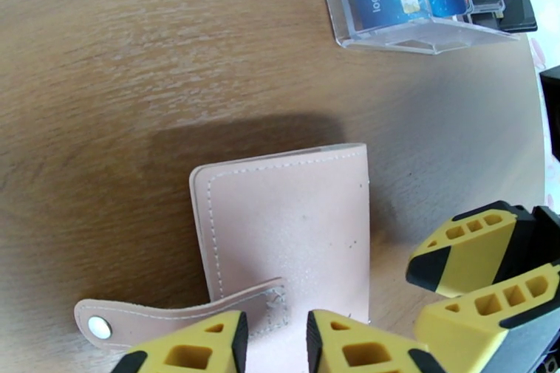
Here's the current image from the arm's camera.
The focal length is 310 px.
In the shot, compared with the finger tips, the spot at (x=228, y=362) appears lower.
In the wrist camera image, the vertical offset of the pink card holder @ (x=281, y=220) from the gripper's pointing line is 18 mm up.
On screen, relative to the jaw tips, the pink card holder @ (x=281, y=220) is higher.
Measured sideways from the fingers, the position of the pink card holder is 2 mm left.
